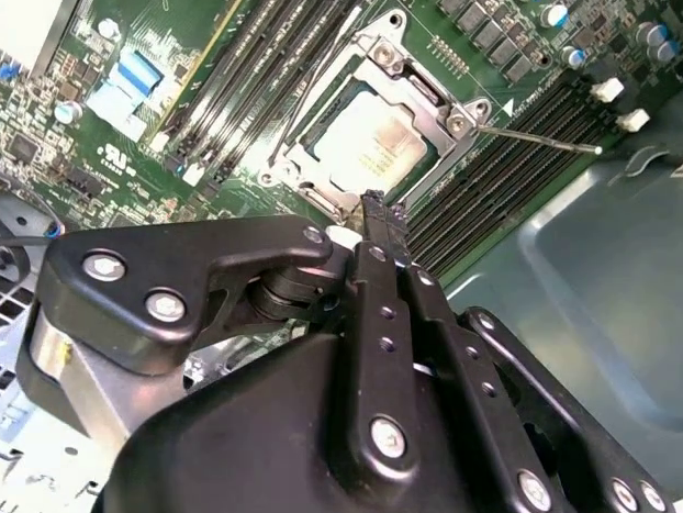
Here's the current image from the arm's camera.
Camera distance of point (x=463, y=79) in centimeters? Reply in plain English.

From the lens, point (x=463, y=79) is about 19.6 centimetres away.

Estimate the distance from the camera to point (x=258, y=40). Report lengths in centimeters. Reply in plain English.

Looking through the camera, point (x=258, y=40) is about 18.5 centimetres away.

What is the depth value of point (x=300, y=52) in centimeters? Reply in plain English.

The scene depth at point (x=300, y=52) is 18.9 centimetres.

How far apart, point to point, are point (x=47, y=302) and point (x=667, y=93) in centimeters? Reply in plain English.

The segment joining point (x=47, y=302) and point (x=667, y=93) has a length of 25.0 centimetres.

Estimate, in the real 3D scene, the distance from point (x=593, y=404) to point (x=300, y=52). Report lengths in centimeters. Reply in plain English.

The vector from point (x=593, y=404) to point (x=300, y=52) has a length of 17.9 centimetres.

